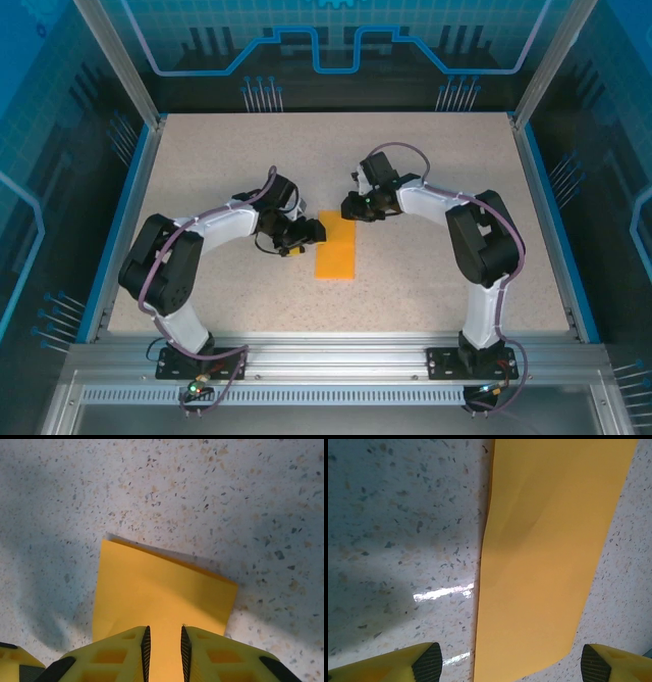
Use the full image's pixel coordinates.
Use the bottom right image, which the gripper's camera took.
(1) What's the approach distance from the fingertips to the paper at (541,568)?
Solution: 0.061 meters from the fingertips.
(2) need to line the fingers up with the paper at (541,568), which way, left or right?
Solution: The answer is right.
